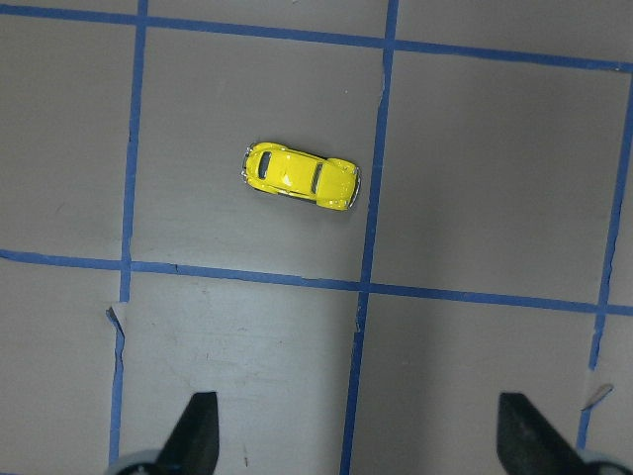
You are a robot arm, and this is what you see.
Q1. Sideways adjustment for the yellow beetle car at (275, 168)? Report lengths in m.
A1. left 0.053

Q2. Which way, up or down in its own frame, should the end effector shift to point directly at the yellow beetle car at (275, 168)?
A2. up

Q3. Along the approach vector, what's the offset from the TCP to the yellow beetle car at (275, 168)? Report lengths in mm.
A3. 277

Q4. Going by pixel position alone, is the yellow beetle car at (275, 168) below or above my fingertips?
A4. above

